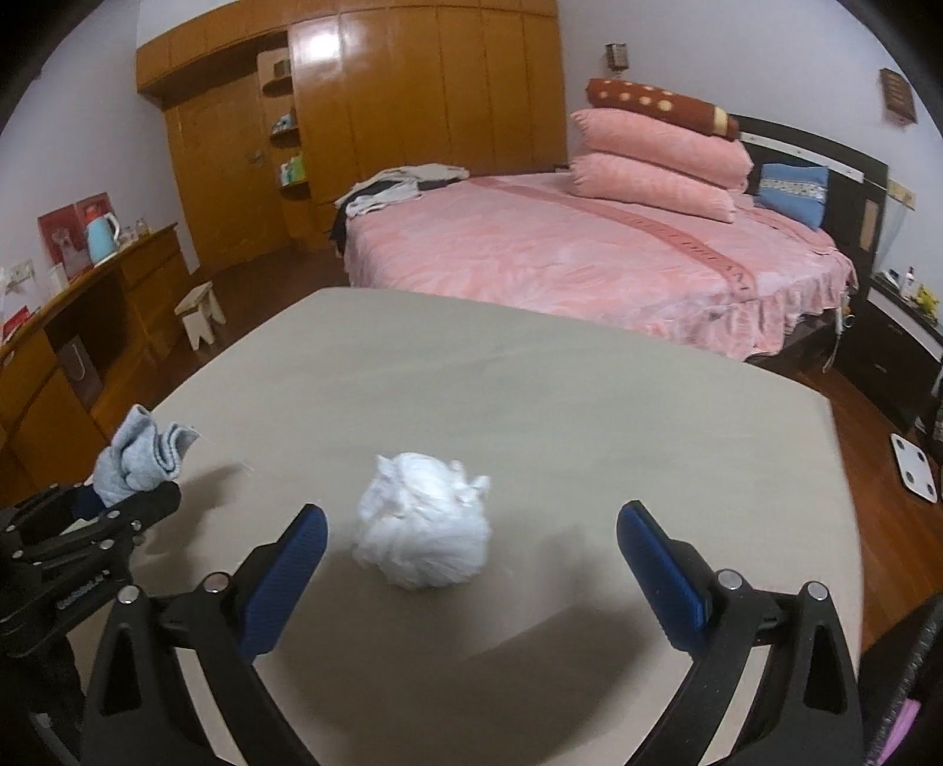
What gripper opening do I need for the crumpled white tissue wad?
5.6 centimeters.
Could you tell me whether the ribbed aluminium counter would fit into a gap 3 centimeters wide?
No ribbed aluminium counter in this image.
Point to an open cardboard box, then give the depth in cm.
Can't see any open cardboard box.
